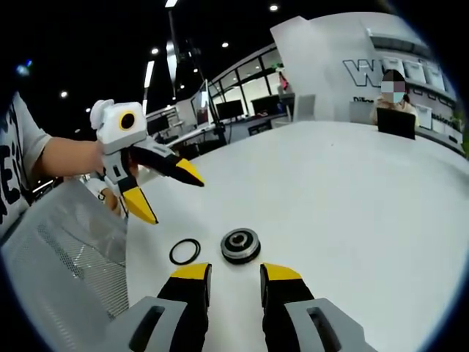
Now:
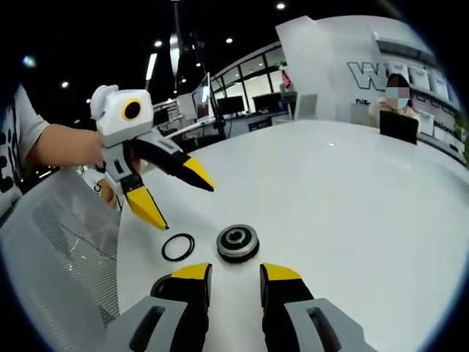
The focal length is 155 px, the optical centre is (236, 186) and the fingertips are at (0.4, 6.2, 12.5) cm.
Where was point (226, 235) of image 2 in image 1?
[230, 239]
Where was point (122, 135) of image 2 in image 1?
[120, 143]
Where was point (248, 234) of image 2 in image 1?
[249, 237]
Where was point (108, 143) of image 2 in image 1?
[107, 150]
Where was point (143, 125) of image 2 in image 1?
[138, 134]
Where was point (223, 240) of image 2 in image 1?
[227, 243]
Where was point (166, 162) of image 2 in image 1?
[161, 165]
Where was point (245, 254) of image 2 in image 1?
[247, 256]
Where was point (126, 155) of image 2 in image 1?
[124, 160]
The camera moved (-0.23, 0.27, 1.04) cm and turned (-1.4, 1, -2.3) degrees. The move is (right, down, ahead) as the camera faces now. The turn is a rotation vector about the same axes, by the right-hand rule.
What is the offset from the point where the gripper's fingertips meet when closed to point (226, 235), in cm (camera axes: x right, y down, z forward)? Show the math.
Same point in image 1: (230, 239)
Lens distortion: small
With the camera's turn undone = (230, 239) rotated by (1.4, -1, 2.3) degrees = (225, 235)
Disparity in x = 225 - 226 = -1 px, too small to triangulate
Depth ≈ 15.2 cm
Right of the camera ≈ -1.0 cm
Down from the camera ≈ 5.0 cm
From the fingertips = (right, down, depth) - fingertips = (-1.0, 5.0, 15.2) - (0.4, 6.2, 12.5) = (-1.4, -1.2, 2.7) cm
Is that point where the fingertips would close? no
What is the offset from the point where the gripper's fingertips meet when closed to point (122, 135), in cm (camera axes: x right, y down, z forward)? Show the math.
Same point in image 1: (120, 143)
Lens distortion: too large to triangulate
Depth ≈ 15.0 cm
Right of the camera ≈ -14.4 cm
Down from the camera ≈ -6.5 cm
From the fingertips = (right, down, depth) - fingertips = (-14.4, -6.5, 15.0) - (0.4, 6.2, 12.5) = (-14.8, -12.7, 2.5) cm
Is that point where the fingertips would close? no
